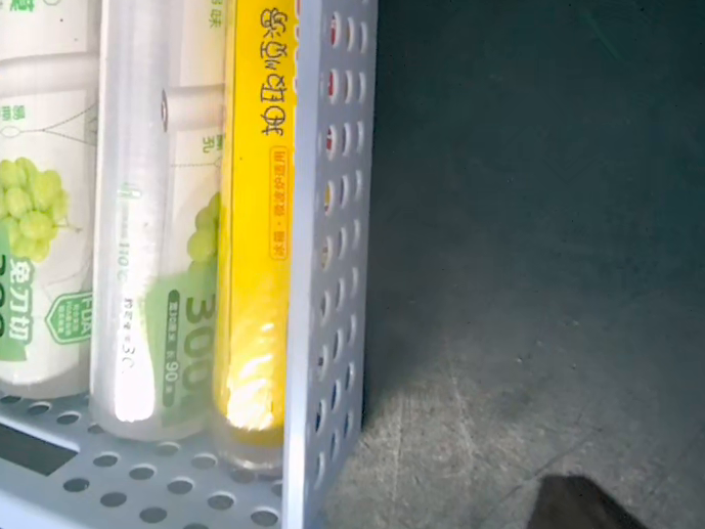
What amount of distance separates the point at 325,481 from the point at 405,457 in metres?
0.052

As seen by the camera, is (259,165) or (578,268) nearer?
(259,165)

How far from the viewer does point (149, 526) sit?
0.206m

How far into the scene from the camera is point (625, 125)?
22.6cm

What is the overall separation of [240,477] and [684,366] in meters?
0.134

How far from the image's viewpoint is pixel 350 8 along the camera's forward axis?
19.5 cm

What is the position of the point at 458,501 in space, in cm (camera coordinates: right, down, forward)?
(3.1, 7.1, 26.0)

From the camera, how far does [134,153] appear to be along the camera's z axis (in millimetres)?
215

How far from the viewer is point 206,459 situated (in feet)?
0.781

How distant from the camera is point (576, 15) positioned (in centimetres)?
22.3

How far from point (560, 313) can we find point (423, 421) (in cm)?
5.6

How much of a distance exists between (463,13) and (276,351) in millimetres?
118

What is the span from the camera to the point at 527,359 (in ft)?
0.806

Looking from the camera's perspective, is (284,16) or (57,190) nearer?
(284,16)

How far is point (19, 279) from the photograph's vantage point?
0.237 metres

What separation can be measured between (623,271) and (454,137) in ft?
0.197

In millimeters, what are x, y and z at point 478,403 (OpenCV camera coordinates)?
(38, 40, 252)

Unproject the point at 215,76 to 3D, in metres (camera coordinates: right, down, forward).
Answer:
(-0.044, -0.057, 0.216)

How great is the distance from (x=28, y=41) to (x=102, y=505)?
0.479ft

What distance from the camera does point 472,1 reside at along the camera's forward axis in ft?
0.752

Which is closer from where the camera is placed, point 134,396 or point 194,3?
point 194,3
